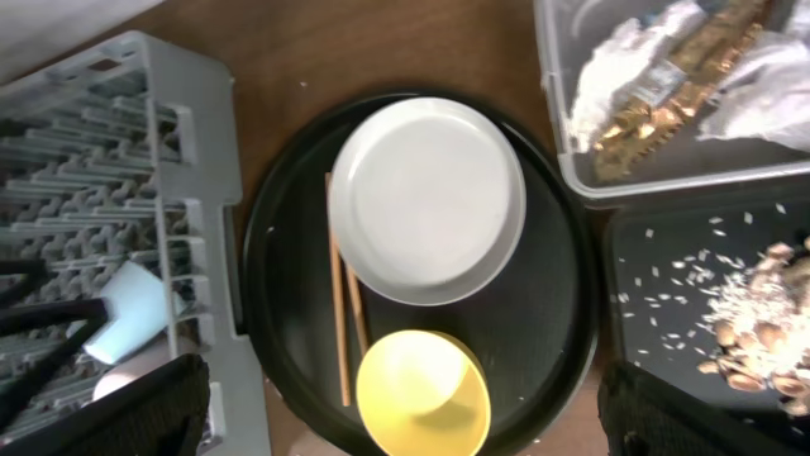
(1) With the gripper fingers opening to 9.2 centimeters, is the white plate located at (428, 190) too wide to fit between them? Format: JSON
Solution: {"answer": true}
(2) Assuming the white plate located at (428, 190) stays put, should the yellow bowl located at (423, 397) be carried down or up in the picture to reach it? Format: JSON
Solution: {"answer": "up"}
